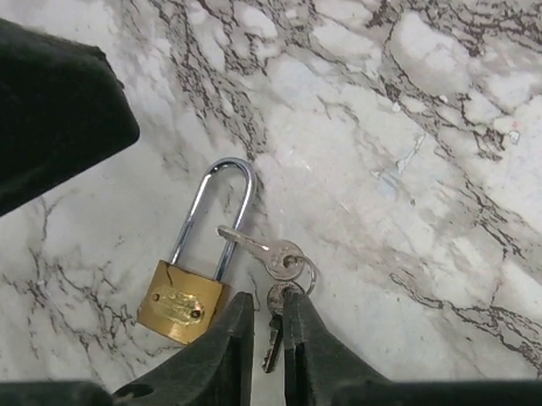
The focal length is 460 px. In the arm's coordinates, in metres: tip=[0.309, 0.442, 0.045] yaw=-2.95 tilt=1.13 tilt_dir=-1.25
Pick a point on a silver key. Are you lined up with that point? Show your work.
Silver key: at (280, 254)
Where the gripper would land if lowered straight down: (289, 308)
Offset right in the image ≈ -0.003 m
Offset up in the image ≈ 0.020 m
Image right, in the arm's axes = (cos(yaw), sin(yaw)) = (cos(-2.95), sin(-2.95)) = (-0.982, -0.190)
Image up, in the arm's axes = (-sin(yaw), cos(yaw)) = (0.190, -0.982)
Move = offset right × image right + offset up × image up = -0.003 × (-0.982, -0.190) + 0.020 × (0.190, -0.982) = (0.007, -0.019) m
Goal = tip + move = (0.309, 0.442) + (0.007, -0.019) = (0.316, 0.423) m
Length of the move = √(0.007² + (-0.019)²) = 0.02025 m
Lined up (within 0.02 m)? 0.02025 ≥ 0.02, so no
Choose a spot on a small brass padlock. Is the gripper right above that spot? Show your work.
Small brass padlock: at (181, 303)
Where the gripper would land if lowered straight down: (289, 308)
Offset right in the image ≈ -0.038 m
Offset up in the image ≈ 0.001 m
Image right, in the arm's axes = (cos(yaw), sin(yaw)) = (cos(-2.95), sin(-2.95)) = (-0.982, -0.190)
Image up, in the arm's axes = (-sin(yaw), cos(yaw)) = (0.190, -0.982)
Move = offset right × image right + offset up × image up = -0.038 × (-0.982, -0.190) + 0.001 × (0.190, -0.982) = (0.038, 0.006) m
Goal = tip + move = (0.309, 0.442) + (0.038, 0.006) = (0.347, 0.448) m
Length of the move = √(0.038² + 0.006²) = 0.038 m
Lined up (within 0.02 m)? 0.038 ≥ 0.02, so no
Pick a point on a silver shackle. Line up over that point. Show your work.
Silver shackle: at (231, 161)
Where the gripper would land if lowered straight down: (289, 308)
Offset right in the image ≈ -0.023 m
Offset up in the image ≈ 0.059 m
Image right, in the arm's axes = (cos(yaw), sin(yaw)) = (cos(-2.95), sin(-2.95)) = (-0.982, -0.190)
Image up, in the arm's axes = (-sin(yaw), cos(yaw)) = (0.190, -0.982)
Move = offset right × image right + offset up × image up = -0.023 × (-0.982, -0.190) + 0.059 × (0.190, -0.982) = (0.034, -0.054) m
Goal = tip + move = (0.309, 0.442) + (0.034, -0.054) = (0.343, 0.388) m
Length of the move = √(0.034² + (-0.054)²) = 0.064 m
Lined up already (within 0.02 m)? 0.064 ≥ 0.02, so no
